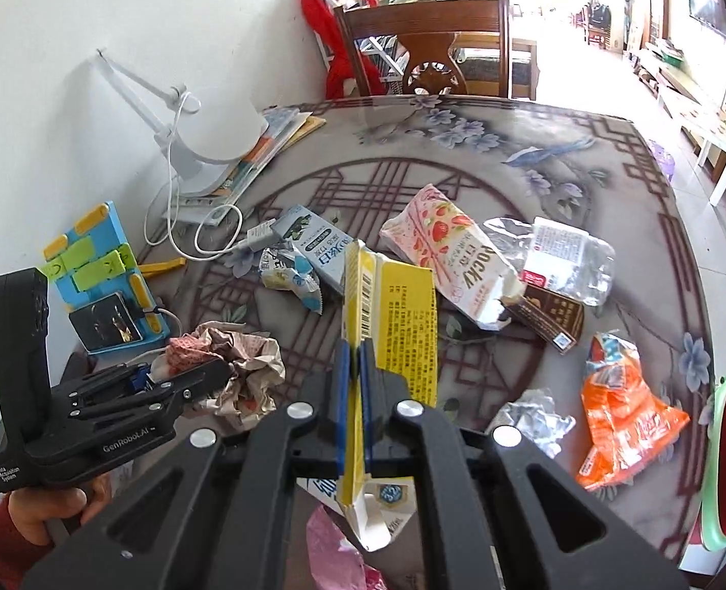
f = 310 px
What is the distance between the camera and the surface at column 342, row 17? Tell me briefly. -> Roughly 52.1 centimeters from the viewpoint.
Of the surface at column 438, row 360 and the surface at column 492, row 246, which is a longer way from the camera? Tell me briefly. -> The surface at column 438, row 360 is further.
Taking depth into account, what's the distance between the surface at column 303, row 515 and the surface at column 438, row 360? Tell me briefly. -> Looks like 18.7 centimeters.
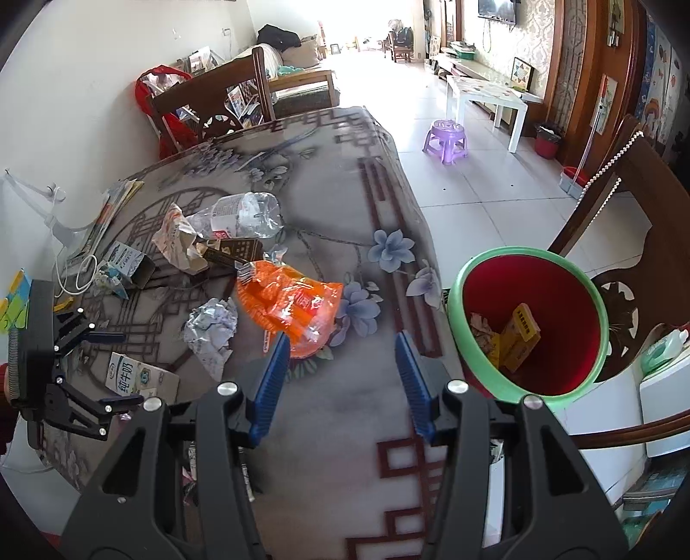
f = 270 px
What is the distance between the camera and the surface at column 173, row 327? Tell me briefly. -> Roughly 29.7 centimeters from the viewpoint.
Of the surface at column 537, row 373 and the surface at column 398, row 271, which is a longer way from the camera? Tell me briefly. -> The surface at column 537, row 373 is further.
Taking depth into account, what's the distance between the surface at column 208, row 255 and the surface at column 315, row 409? Tell me briefly. -> Looks like 23.2 centimeters.
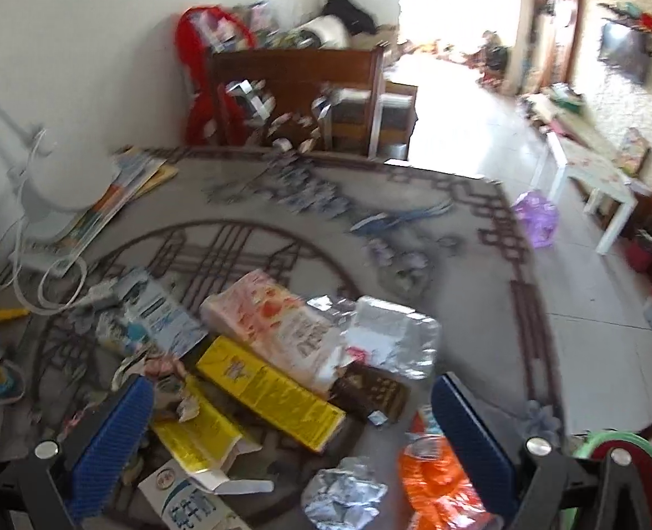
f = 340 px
What is the distance between the camera and the surface at column 308, row 295? Tell me briefly. -> Roughly 40.9 centimeters from the viewpoint.
Of the surface at column 527, row 163 and the surface at column 440, row 53, which is a longer way from the camera? Tell me briefly. -> The surface at column 440, row 53 is further.
Taking depth into account, what's the distance between the surface at column 308, row 295 and the surface at column 245, row 42? Tell me briefly. -> Looks like 107.9 centimeters.
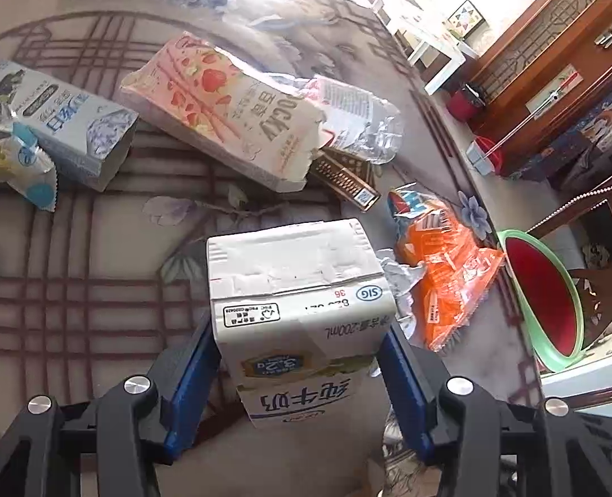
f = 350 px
What is the distance between the camera and the surface at column 497, row 130? Tell me briefly. -> Roughly 209.1 centimeters from the viewpoint.
Of the surface at column 276, row 447 and the surface at column 208, row 327, which is a longer way from the camera? Tell me briefly. -> The surface at column 276, row 447 is further.
Taking depth into account, what's the distance between the surface at column 497, row 130 and the surface at column 276, row 447? Tell me briefly. -> Looks like 253.6 centimeters.
